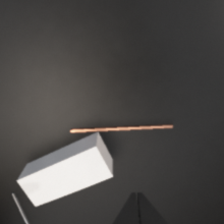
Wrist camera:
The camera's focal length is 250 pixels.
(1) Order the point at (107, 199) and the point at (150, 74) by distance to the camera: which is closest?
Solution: The point at (150, 74) sits closer.
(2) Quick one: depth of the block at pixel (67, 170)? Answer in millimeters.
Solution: 170 mm.
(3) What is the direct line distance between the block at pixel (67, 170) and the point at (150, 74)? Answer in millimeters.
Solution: I get 90 mm.
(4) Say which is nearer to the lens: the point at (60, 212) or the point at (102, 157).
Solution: The point at (102, 157) is closer.
